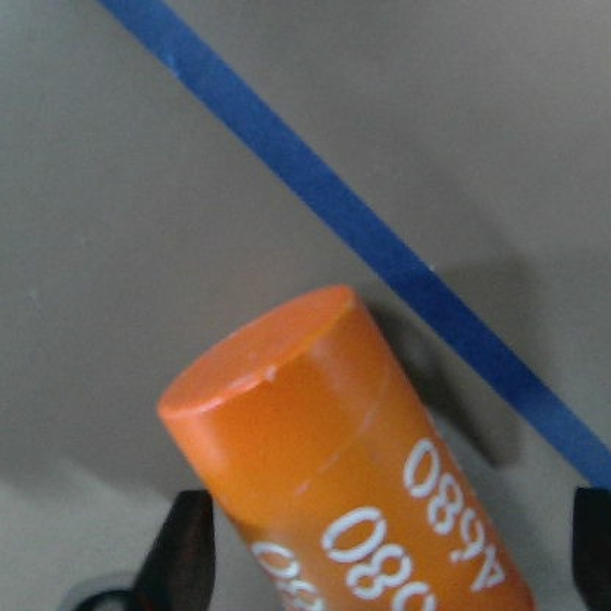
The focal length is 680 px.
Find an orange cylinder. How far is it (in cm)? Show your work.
Pixel: (341, 492)
Edges: (250, 550), (440, 438)
Size in pixels = √((440 − 250)² + (550 − 438)²) = 221 px
Actual size ≈ 4.2 cm
Depth = focal length × actual size ÷ size in pixels = 680 × 4.2 ÷ 221 = 12.9 cm
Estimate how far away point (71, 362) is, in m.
0.155
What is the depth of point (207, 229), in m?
0.156
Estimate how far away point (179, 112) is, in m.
0.152
